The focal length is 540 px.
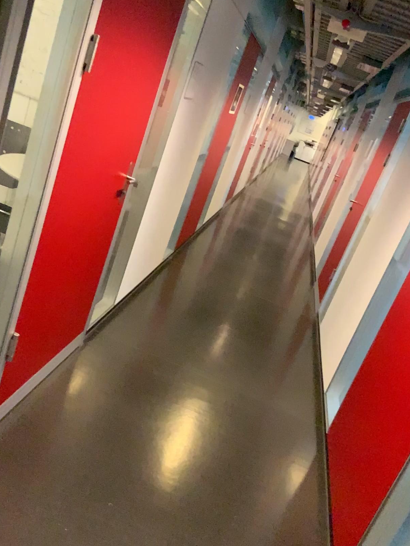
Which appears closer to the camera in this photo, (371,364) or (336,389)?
(371,364)

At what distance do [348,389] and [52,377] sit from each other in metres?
1.52

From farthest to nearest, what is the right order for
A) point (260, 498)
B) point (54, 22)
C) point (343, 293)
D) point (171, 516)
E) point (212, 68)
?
point (343, 293)
point (212, 68)
point (260, 498)
point (171, 516)
point (54, 22)

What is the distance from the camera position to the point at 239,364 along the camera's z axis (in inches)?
143

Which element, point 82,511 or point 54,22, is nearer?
point 54,22

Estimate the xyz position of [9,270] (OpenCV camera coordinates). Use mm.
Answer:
(-705, -8, 1933)

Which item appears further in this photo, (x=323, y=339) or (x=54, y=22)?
(x=323, y=339)

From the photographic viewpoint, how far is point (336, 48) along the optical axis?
4205 mm

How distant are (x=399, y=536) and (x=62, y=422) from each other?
145 cm

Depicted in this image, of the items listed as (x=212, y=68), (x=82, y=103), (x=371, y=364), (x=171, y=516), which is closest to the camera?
(x=82, y=103)

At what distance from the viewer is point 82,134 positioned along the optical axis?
201 centimetres

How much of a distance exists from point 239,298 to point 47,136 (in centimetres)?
317

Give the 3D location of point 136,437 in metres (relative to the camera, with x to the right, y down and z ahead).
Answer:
(-0.32, 0.78, 2.53)

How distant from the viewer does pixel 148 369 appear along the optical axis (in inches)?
124

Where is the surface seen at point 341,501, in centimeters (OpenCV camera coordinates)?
(57, 96, 227)

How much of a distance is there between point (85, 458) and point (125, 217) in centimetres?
149

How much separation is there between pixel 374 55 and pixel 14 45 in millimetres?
3847

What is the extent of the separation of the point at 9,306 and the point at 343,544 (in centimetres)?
156

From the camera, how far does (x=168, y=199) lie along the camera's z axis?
4182mm

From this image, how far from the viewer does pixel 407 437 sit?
6.23ft

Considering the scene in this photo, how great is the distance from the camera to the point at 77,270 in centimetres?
265

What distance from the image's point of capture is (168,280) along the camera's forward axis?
4640 mm

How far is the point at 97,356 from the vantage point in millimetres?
3078
